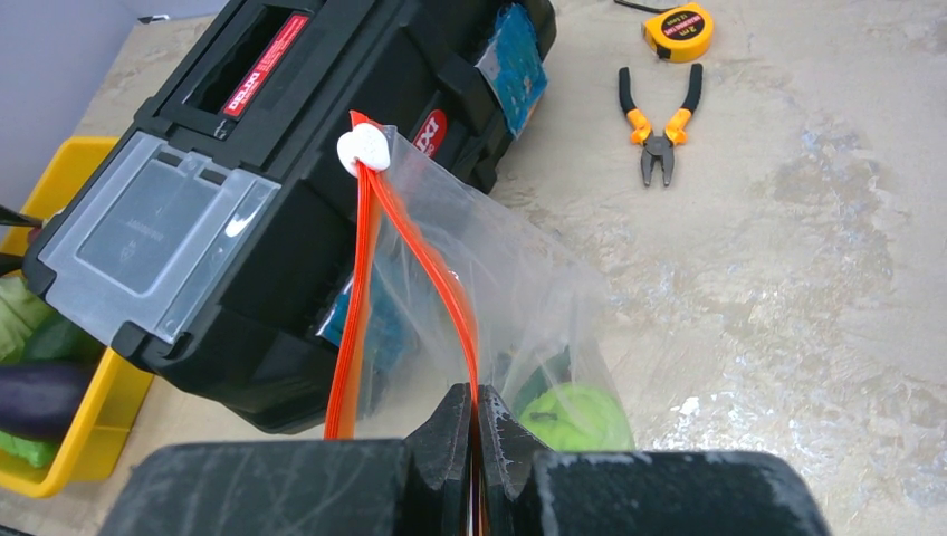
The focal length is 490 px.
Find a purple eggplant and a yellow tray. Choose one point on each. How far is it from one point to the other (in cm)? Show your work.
Purple eggplant: at (44, 388), depth ≈ 44.3 cm
Yellow tray: at (93, 443), depth ≈ 44.4 cm
Gap across the image ≈ 6.9 cm
Depth gap = 44.4 − 44.3 = 0.1 cm
Distance = √(gap across the image² + depth gap²) = √(6.9² + 0.1²) = 6.9 cm
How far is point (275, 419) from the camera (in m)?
0.31
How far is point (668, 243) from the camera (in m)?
0.41
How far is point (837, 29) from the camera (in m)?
0.45
